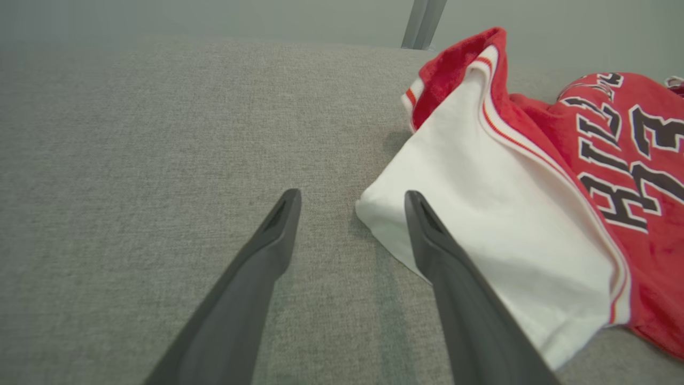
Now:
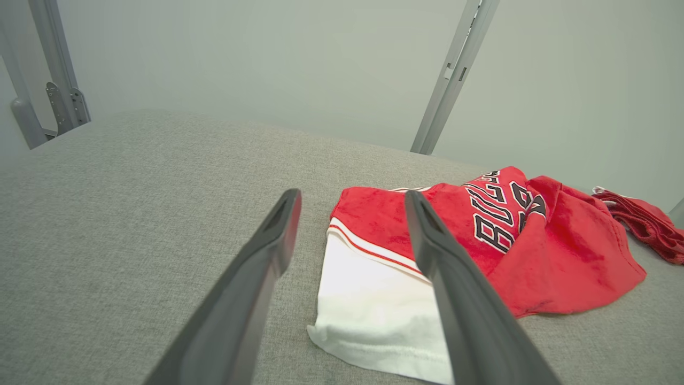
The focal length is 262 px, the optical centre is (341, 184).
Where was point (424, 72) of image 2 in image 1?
out of view
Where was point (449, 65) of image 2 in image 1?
out of view
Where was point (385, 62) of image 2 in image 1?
out of view
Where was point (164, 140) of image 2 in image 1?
out of view
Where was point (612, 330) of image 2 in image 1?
out of view
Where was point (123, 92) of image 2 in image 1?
out of view
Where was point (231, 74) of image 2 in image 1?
out of view
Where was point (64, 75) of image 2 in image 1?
out of view
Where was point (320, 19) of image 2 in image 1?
out of view
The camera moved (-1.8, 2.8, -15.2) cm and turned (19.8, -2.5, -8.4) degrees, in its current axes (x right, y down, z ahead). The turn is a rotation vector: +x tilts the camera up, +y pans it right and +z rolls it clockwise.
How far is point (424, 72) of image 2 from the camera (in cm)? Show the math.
Same point in image 1: out of view, so can't triangulate
Depth by eye ≈ 67.8 cm
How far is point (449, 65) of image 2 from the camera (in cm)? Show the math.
Same point in image 1: out of view, so can't triangulate
Depth by eye ≈ 67.4 cm
